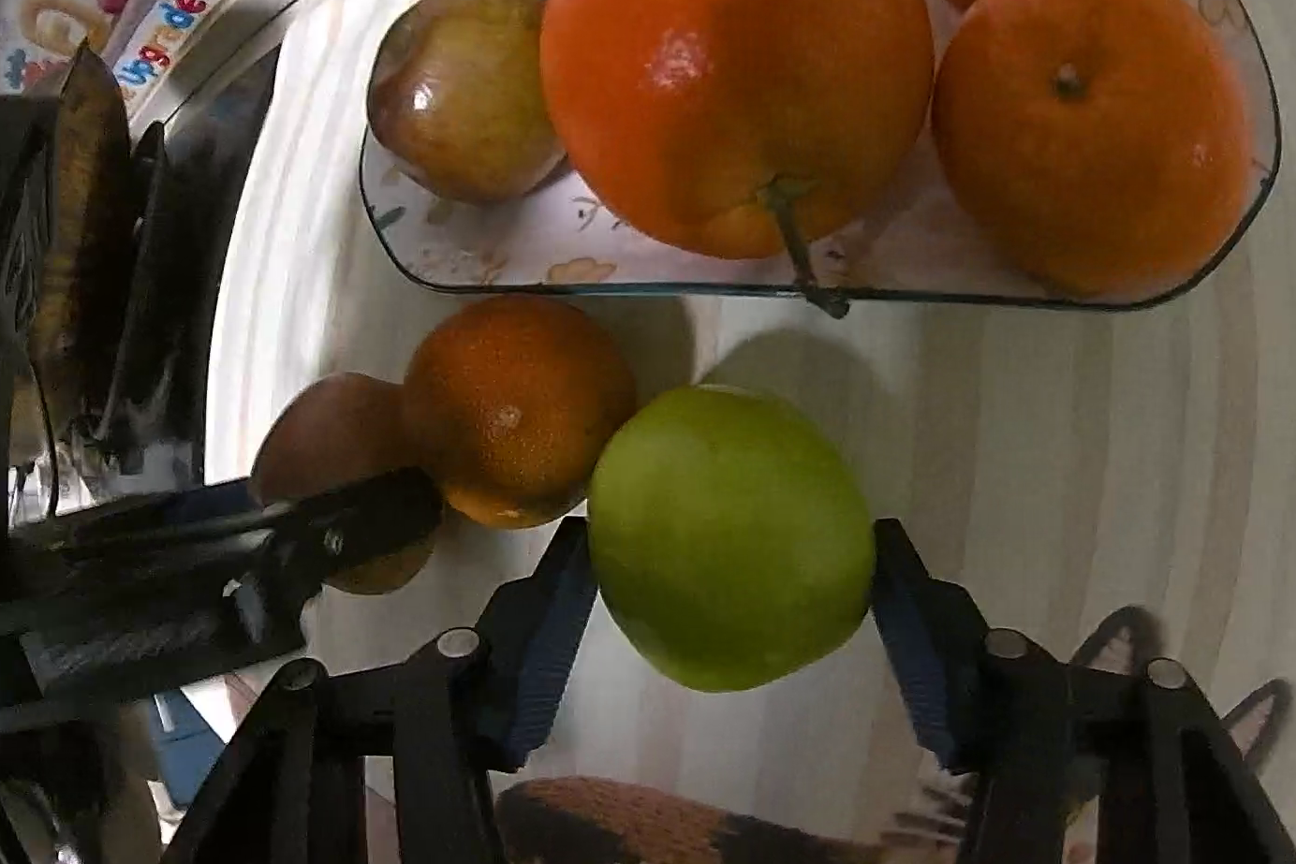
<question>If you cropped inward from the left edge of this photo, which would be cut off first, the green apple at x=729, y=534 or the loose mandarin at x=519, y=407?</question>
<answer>the loose mandarin</answer>
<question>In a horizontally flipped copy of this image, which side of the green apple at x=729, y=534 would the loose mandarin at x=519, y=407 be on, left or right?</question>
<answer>right</answer>
